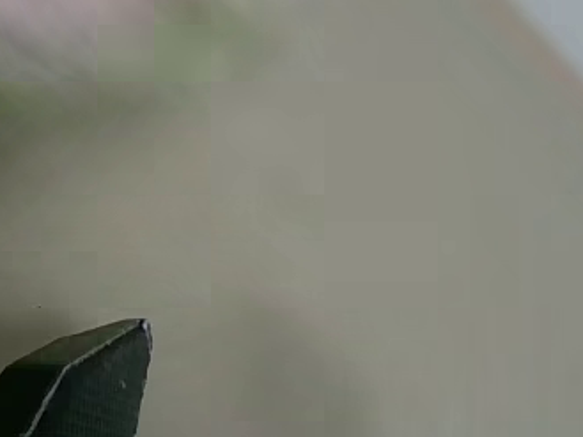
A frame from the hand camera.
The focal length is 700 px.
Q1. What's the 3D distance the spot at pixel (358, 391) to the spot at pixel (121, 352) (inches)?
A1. It comes to 3.8in.

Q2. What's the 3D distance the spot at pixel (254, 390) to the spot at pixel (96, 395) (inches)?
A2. It comes to 2.7in.

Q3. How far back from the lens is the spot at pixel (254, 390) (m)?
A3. 0.148m or so.

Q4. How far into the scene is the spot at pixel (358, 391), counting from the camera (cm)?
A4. Its depth is about 17.6cm.

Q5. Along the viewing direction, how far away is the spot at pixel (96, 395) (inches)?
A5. Roughly 3.3in from the viewpoint.

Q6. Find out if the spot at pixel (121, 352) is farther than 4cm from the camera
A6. Yes

